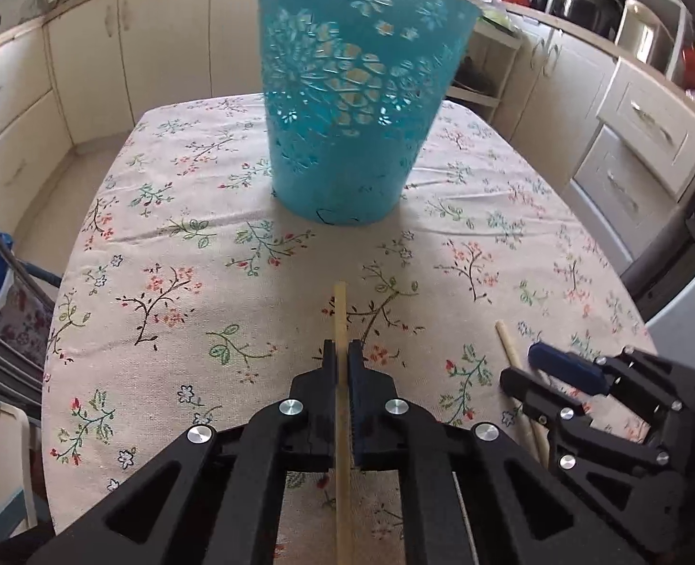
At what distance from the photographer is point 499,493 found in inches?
1.70

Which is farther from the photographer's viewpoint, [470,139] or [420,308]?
[470,139]

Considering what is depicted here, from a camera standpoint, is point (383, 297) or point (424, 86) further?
point (383, 297)

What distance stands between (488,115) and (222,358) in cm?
127.4

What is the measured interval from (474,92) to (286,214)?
105.8 cm

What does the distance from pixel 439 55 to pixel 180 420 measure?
21.4 centimetres

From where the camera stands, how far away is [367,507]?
10.2cm

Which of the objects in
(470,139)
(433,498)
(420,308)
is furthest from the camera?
(470,139)

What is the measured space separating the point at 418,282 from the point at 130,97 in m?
1.324

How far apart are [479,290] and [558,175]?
0.907m

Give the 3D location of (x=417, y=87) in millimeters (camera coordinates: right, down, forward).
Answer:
(36, -96, 120)

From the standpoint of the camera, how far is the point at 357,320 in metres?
0.159

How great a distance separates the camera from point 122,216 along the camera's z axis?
0.170m

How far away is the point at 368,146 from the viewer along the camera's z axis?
0.146 metres

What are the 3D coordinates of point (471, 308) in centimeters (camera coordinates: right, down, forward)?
(8.0, 1.7, 17.7)

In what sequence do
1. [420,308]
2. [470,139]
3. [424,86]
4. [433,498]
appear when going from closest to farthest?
1. [433,498]
2. [424,86]
3. [420,308]
4. [470,139]

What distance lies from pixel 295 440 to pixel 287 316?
9.0 centimetres

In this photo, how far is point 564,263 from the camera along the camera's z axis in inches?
8.73

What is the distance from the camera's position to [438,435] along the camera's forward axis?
0.064 m

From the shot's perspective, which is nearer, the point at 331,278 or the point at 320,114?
the point at 320,114

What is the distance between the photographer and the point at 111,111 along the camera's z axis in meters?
0.775

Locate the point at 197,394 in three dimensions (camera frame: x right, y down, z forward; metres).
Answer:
(-0.070, 0.053, 0.119)

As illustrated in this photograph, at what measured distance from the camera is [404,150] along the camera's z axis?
160 millimetres
